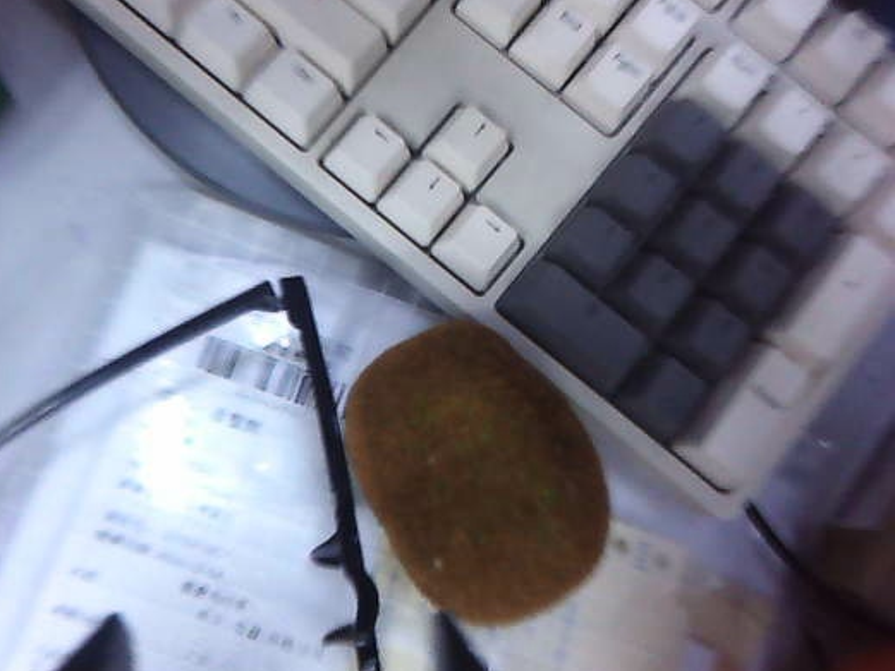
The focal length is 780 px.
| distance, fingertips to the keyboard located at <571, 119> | 16 cm |
